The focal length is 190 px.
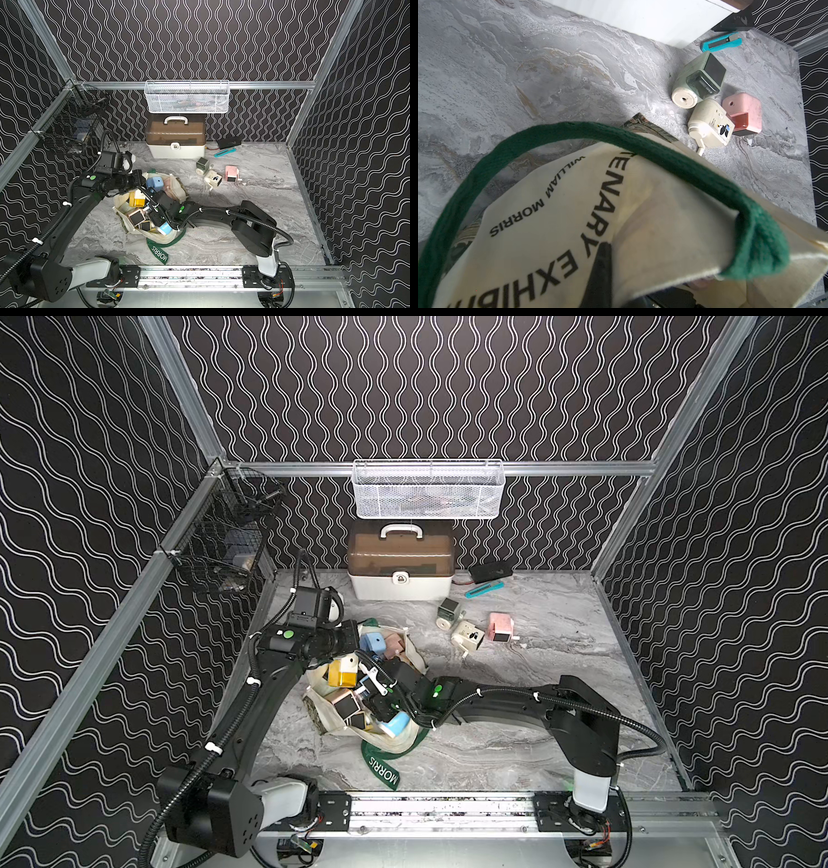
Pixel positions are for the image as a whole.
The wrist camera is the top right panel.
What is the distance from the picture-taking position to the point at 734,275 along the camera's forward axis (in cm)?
7.6

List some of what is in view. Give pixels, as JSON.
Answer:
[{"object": "tote bag", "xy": [554, 223]}]

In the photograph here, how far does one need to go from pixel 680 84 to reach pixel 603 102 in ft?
0.484

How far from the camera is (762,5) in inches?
20.24

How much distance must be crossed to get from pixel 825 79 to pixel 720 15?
0.604 m

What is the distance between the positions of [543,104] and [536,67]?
0.178 ft

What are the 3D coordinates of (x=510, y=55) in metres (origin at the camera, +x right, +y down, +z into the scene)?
(-0.162, -0.132, 0.258)

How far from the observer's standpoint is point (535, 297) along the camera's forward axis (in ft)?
0.289

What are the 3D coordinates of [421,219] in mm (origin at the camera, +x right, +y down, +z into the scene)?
(-231, 71, 204)

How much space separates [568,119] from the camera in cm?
28.8

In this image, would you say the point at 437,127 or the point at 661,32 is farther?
the point at 661,32

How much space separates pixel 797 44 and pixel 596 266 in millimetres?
947

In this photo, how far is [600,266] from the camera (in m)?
0.075

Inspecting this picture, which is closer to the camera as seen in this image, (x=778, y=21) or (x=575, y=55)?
(x=575, y=55)

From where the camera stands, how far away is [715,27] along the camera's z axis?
0.459m

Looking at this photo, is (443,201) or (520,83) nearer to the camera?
(443,201)

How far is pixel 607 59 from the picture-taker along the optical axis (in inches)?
12.86

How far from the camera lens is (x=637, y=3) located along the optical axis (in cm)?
27.8
